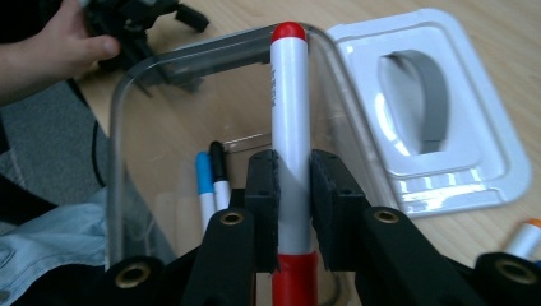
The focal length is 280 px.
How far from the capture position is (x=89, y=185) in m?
1.026

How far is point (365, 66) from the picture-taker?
0.319 meters

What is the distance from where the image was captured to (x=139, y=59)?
0.993 feet

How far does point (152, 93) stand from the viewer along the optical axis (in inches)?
8.66

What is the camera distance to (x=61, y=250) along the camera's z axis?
12.08 inches

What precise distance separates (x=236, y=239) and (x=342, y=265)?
0.117 feet

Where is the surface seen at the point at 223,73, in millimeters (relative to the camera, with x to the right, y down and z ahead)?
(-37, -65, 225)

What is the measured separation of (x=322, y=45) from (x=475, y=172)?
7.85 inches

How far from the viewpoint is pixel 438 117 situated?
259 millimetres

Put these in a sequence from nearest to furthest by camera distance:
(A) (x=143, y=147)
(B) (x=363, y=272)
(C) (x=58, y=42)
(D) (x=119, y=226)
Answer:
(B) (x=363, y=272) < (D) (x=119, y=226) < (A) (x=143, y=147) < (C) (x=58, y=42)

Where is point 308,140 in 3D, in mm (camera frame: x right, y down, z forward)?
(16, -5, 118)

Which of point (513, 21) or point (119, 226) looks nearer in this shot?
point (119, 226)

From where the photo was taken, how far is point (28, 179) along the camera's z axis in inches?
41.90

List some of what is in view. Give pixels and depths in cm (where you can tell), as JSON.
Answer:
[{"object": "clear container", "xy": [137, 82]}, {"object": "red marker", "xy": [291, 147], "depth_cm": 11.1}, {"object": "white marker", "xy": [290, 128], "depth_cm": 11.4}, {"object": "orange-capped marker", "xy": [526, 236], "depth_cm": 23.6}]

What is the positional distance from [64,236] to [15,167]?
3.536ft

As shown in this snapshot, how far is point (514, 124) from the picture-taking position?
0.284 metres

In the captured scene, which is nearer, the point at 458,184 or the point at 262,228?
the point at 262,228

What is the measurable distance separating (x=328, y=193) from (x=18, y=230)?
52.0 centimetres
